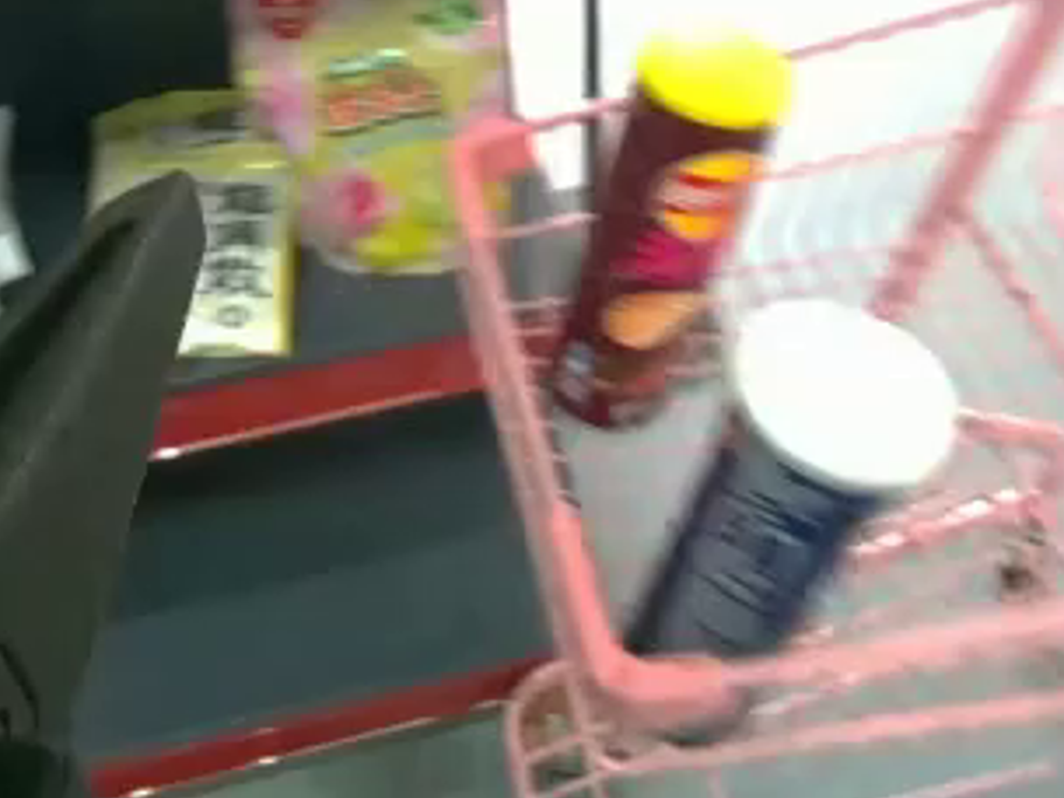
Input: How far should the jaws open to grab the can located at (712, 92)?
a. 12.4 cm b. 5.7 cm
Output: b. 5.7 cm
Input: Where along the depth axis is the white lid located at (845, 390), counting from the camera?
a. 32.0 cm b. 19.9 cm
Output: a. 32.0 cm
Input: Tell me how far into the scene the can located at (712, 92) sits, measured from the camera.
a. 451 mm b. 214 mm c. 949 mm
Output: a. 451 mm
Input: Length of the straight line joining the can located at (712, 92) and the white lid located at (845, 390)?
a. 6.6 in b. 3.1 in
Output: a. 6.6 in
